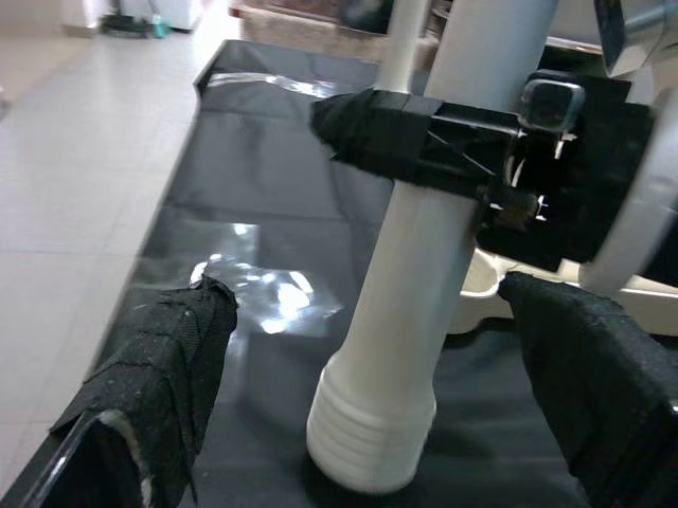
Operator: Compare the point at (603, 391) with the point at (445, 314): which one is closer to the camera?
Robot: Between the point at (603, 391) and the point at (445, 314), the one closer to the camera is the point at (603, 391).
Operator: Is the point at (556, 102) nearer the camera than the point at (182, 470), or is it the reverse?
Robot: Between the point at (556, 102) and the point at (182, 470), the lens is nearest to the point at (182, 470).
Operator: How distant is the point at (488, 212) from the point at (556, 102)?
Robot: Straight-line distance, the point at (556, 102) to the point at (488, 212): 3.9 centimeters.
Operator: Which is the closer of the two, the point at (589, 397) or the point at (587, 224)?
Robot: Of the point at (587, 224) and the point at (589, 397), the one nearer the lens is the point at (589, 397).
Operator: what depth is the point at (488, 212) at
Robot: The point at (488, 212) lies at roughly 13.3 centimeters from the camera.
